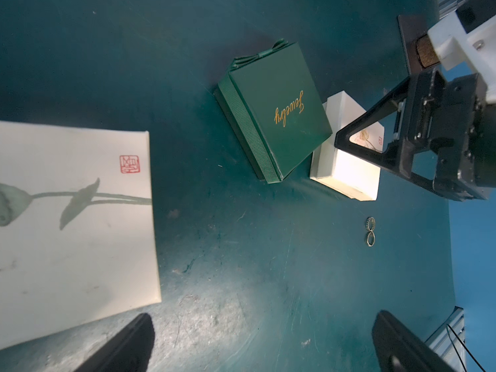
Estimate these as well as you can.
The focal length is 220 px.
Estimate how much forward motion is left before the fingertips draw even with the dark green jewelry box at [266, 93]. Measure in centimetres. Around 11.8 centimetres
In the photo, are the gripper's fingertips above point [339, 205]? No
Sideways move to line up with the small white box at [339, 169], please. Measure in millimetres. 74 millimetres to the right
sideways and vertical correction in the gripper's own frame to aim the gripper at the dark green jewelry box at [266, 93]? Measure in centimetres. 0.2 centimetres to the right and 7.0 centimetres up
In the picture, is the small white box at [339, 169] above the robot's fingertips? Yes
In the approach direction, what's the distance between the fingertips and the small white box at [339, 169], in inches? Around 5.5 inches
